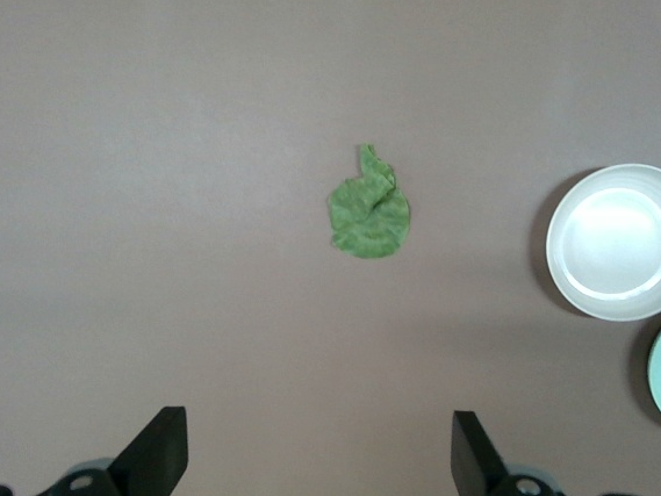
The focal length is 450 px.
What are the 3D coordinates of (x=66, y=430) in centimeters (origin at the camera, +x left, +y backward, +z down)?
(37.4, -64.2, 26.0)

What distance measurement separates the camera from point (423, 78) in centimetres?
56.9

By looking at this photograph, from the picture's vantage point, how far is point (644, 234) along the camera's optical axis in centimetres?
55.6

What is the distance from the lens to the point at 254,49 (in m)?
0.58

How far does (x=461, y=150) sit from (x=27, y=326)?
636 millimetres

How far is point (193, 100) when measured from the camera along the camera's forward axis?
59.2cm

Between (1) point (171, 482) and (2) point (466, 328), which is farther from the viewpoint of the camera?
(2) point (466, 328)

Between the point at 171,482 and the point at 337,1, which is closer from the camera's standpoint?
the point at 171,482

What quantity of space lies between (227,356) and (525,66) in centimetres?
54.1

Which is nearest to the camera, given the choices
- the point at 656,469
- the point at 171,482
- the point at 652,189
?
the point at 171,482

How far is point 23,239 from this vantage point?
62.3 centimetres

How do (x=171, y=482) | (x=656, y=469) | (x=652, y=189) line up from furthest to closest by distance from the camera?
(x=656, y=469) → (x=652, y=189) → (x=171, y=482)

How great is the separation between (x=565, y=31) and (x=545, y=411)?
0.49 m

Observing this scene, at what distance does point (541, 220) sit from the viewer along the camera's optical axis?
22.55 inches

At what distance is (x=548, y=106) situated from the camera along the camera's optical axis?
22.08 inches

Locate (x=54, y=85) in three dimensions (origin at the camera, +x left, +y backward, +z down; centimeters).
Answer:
(35.9, -60.3, -21.1)

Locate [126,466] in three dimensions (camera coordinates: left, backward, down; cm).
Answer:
(5.3, -11.6, 5.7)

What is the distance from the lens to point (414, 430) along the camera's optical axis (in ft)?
1.99

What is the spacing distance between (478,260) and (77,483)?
542 millimetres

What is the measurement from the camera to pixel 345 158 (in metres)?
0.58

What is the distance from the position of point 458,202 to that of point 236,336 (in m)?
0.34

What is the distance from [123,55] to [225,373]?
0.44 m
